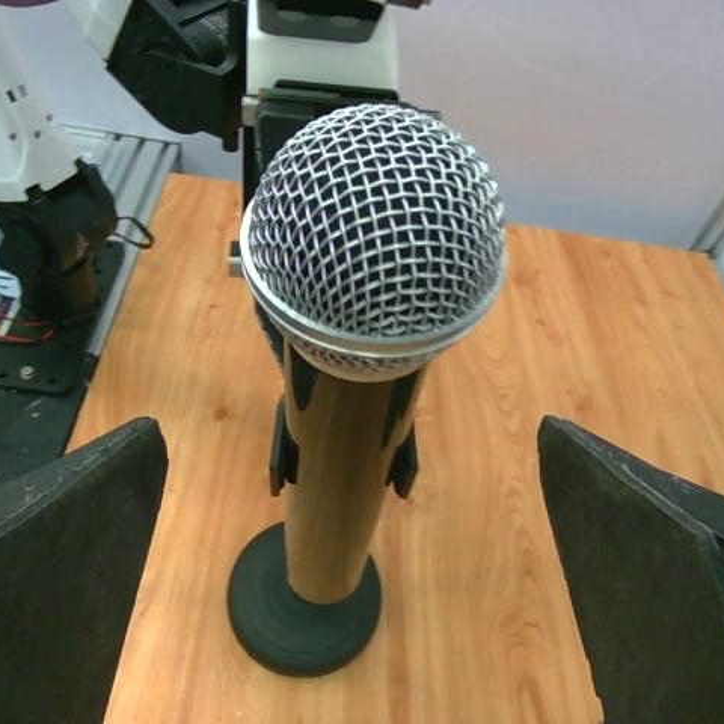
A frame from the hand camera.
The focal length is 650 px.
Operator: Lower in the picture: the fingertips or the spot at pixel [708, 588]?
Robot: the spot at pixel [708, 588]
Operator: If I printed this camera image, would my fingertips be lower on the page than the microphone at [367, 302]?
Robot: yes
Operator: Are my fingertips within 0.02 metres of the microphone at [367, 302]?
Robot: no
